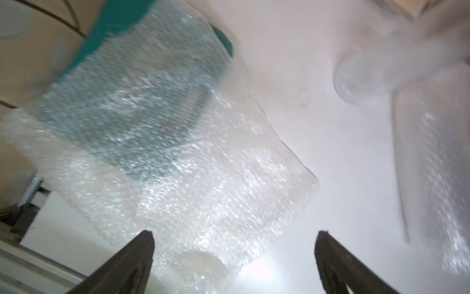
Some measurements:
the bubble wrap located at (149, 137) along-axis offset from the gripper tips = 0.149 metres
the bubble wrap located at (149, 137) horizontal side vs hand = left
